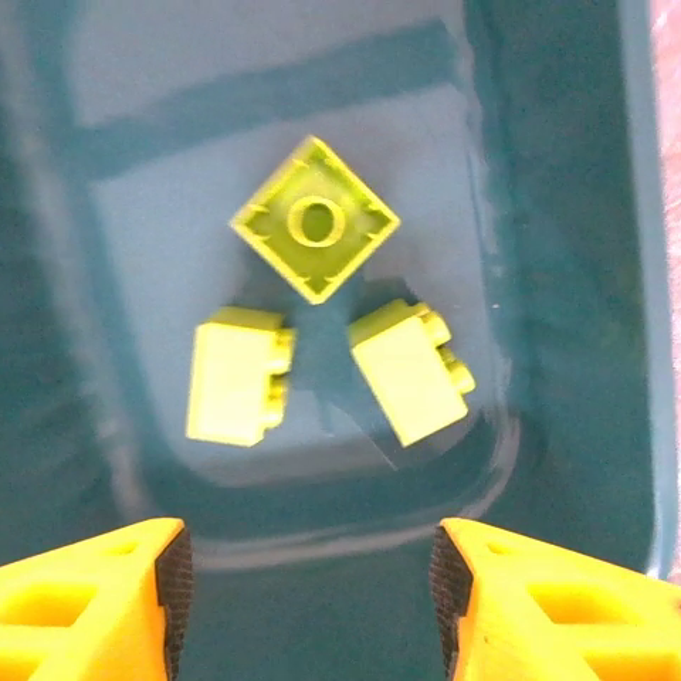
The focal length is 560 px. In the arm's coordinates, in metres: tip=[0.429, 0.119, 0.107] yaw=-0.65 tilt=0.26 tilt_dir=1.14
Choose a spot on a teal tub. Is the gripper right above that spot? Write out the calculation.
Teal tub: at (58, 155)
Spot straight below the gripper: (326, 388)
Error right in the image ≈ -0.081 m
Error up in the image ≈ 0.074 m
Image right, in the arm's axes = (cos(yaw), sin(yaw)) = (cos(-0.65), sin(-0.65)) = (0.796, -0.605)
Image up, in the arm's axes = (-sin(yaw), cos(yaw)) = (0.605, 0.796)
Move = error right × image right + error up × image up = -0.081 × (0.796, -0.605) + 0.074 × (0.605, 0.796) = (-0.020, 0.108) m
Goal = tip + move = (0.429, 0.119) + (-0.020, 0.108) = (0.409, 0.227) m
Distance to move = √((-0.020)² + 0.108²) = 0.110 m
Lined up (within 0.02 m)? 0.110 ≥ 0.02, so no
